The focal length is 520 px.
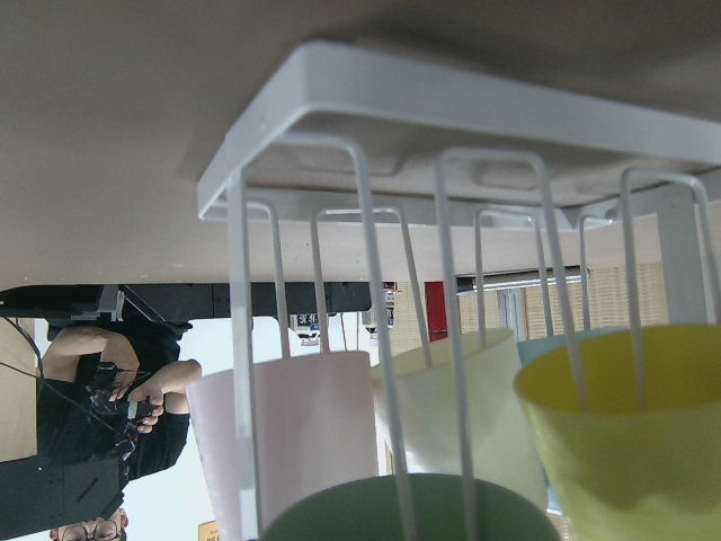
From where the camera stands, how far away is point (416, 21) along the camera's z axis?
10.7cm

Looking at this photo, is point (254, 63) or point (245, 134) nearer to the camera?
point (254, 63)

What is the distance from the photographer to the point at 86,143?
165mm

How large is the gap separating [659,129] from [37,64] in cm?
16.5

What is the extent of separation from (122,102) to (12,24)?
0.123 ft

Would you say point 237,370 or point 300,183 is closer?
point 237,370

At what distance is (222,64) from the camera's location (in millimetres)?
120

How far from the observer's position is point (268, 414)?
17.9 cm

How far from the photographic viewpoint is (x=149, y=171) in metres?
0.198

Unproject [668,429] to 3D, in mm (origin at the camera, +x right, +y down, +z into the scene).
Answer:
(78, 40, 133)

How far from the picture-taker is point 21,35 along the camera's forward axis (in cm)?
10.3

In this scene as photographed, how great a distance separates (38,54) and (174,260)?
1.174 ft

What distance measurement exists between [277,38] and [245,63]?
1.3 centimetres

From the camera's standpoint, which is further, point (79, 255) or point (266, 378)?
point (79, 255)

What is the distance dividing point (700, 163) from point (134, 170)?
0.227m

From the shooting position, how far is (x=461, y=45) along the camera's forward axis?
117 millimetres

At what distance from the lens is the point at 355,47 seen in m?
0.112

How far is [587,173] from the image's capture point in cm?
23.3

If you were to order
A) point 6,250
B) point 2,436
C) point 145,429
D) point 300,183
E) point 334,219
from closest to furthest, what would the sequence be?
point 300,183, point 334,219, point 6,250, point 2,436, point 145,429

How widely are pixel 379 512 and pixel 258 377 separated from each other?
5.9 cm

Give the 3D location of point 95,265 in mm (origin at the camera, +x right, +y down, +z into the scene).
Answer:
(-228, -7, 448)

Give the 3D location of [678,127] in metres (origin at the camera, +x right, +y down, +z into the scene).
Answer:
(0.098, -0.045, 0.161)

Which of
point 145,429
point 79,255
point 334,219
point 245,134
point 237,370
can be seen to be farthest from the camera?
point 145,429
